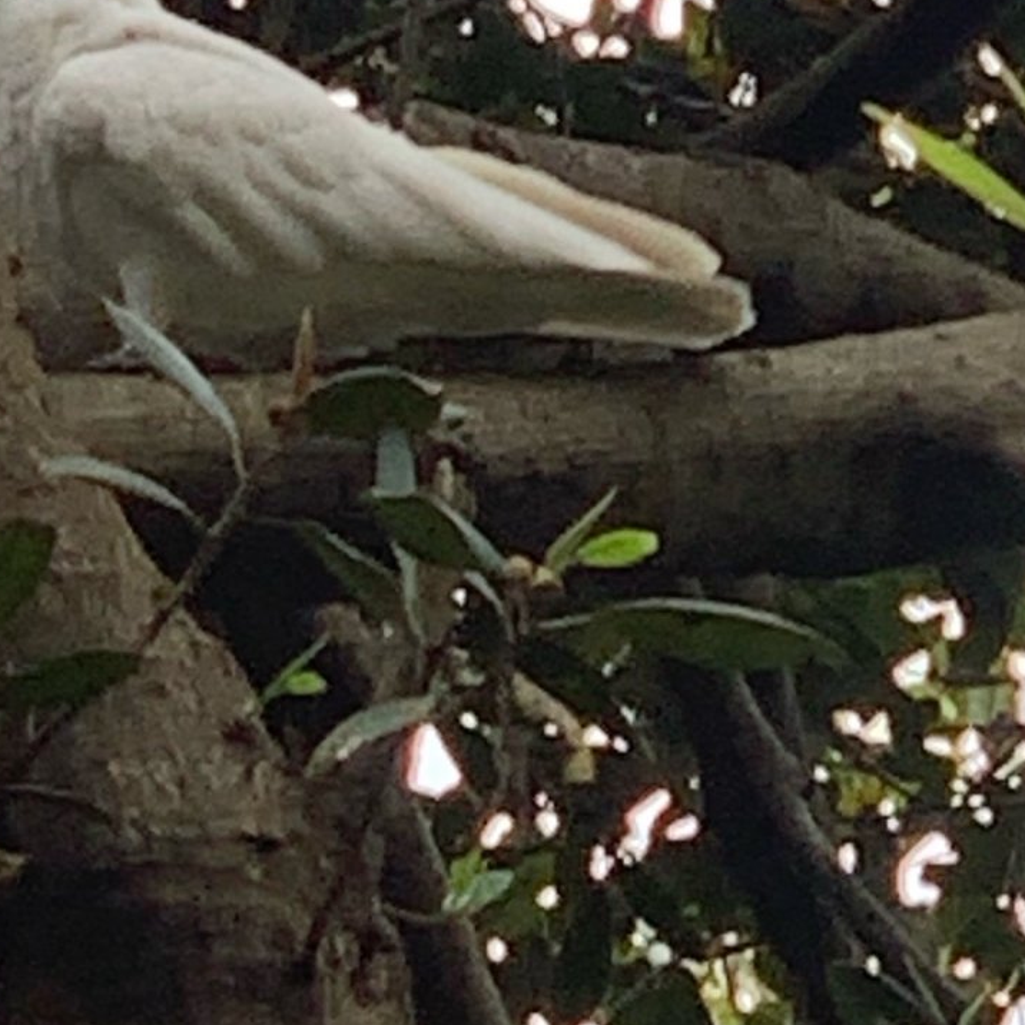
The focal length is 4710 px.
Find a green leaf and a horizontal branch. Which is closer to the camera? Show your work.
Green leaf: pixel (690, 634), depth ≈ 185.3 cm
Horizontal branch: pixel (692, 451), depth ≈ 232.3 cm
Depths: 185.3 < 232.3
Closer: green leaf
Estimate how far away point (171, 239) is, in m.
2.539
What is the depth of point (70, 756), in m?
1.830
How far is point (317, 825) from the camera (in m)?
1.865
